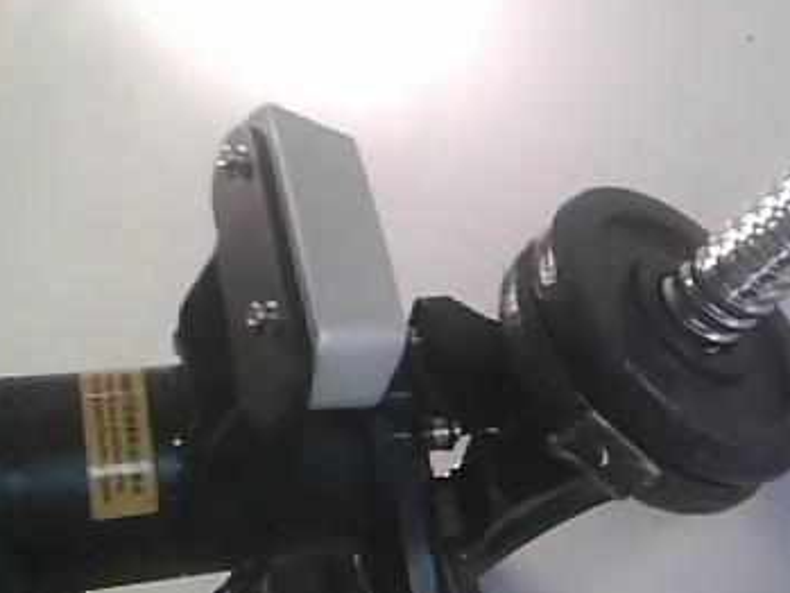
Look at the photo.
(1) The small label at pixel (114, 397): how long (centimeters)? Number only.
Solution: 4
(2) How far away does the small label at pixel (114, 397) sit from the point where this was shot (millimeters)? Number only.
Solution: 272
